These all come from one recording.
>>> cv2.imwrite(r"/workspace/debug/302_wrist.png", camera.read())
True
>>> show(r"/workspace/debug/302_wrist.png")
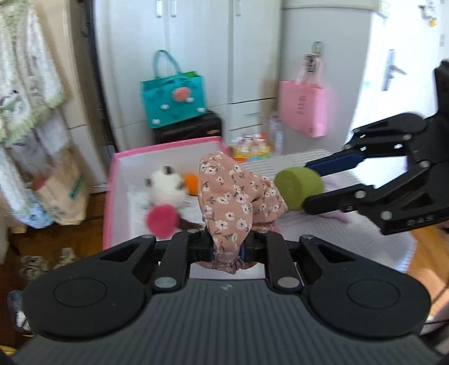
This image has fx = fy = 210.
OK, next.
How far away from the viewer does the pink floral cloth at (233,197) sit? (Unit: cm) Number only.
11.8
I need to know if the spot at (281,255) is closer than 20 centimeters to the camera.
yes
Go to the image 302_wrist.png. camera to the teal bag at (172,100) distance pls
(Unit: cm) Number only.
88.5
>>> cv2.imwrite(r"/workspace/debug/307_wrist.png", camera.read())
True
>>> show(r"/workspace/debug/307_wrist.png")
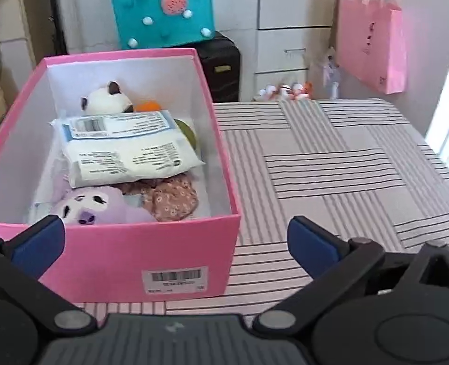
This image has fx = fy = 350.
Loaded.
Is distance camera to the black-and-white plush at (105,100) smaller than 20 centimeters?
no
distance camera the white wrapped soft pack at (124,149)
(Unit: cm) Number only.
34.1
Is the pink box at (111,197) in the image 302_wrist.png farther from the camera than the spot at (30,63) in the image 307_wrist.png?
no
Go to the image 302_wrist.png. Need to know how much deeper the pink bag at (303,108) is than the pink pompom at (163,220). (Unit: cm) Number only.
69.9
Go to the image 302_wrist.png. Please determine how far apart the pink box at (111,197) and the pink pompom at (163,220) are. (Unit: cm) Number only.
9.3
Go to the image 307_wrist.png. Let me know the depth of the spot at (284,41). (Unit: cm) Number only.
128.8
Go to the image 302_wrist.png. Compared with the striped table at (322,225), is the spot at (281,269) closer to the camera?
yes
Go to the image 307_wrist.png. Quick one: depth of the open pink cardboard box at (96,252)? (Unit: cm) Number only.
22.1
